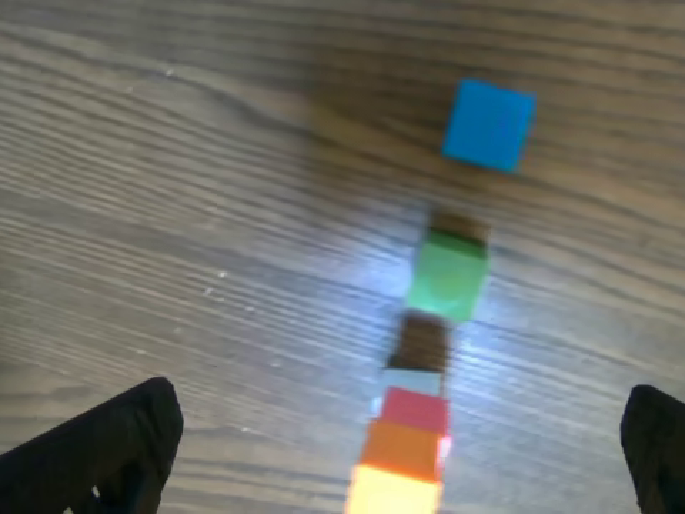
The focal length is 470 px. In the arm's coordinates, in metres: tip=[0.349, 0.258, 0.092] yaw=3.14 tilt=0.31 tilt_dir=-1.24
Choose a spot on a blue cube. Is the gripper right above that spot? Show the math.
Blue cube: pixel (493, 109)
Where the gripper would land: (423, 301)
Gap right in the image ≈ 0.022 m
Gap up in the image ≈ 0.070 m
Image right, in the arm's axes = (cos(yaw), sin(yaw)) = (cos(3.14), sin(3.14)) = (-1.000, 0.002)
Image up, in the arm's axes = (-sin(yaw), cos(yaw)) = (-0.002, -1.000)
Move = gap right × image right + gap up × image up = 0.022 × (-1.000, 0.002) + 0.070 × (-0.002, -1.000) = (-0.022, -0.070) m
New position = tip + move = (0.349, 0.258) + (-0.022, -0.070) = (0.327, 0.188) m
Distance to move = √((-0.022)² + (-0.070)²) = 0.073 m
Lined up (within 0.02 m)? 0.073 ≥ 0.02, so no
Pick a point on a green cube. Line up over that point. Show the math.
Green cube: pixel (451, 263)
Where the gripper would land: (423, 301)
Gap right in the image ≈ 0.010 m
Gap up in the image ≈ 0.015 m
Image right, in the arm's axes = (cos(yaw), sin(yaw)) = (cos(3.14), sin(3.14)) = (-1.000, 0.002)
Image up, in the arm's axes = (-sin(yaw), cos(yaw)) = (-0.002, -1.000)
Move = gap right × image right + gap up × image up = 0.010 × (-1.000, 0.002) + 0.015 × (-0.002, -1.000) = (-0.010, -0.015) m
New position = tip + move = (0.349, 0.258) + (-0.010, -0.015) = (0.339, 0.243) m
Distance to move = √((-0.010)² + (-0.015)²) = 0.018 m
Already lined up (within 0.02 m)? 0.018 < 0.02, so yes
